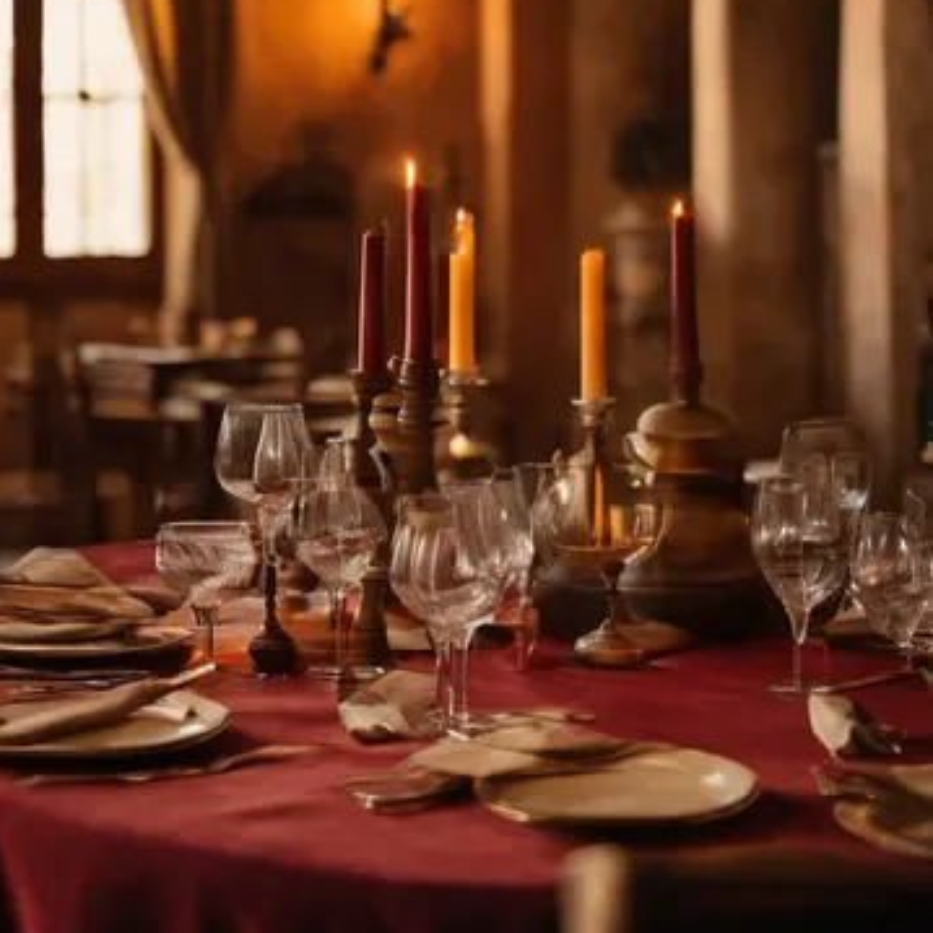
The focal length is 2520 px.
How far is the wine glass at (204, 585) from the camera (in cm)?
260.9
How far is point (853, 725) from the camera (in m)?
2.322
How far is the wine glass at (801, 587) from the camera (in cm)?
257.0
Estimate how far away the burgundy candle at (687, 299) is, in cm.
294.7
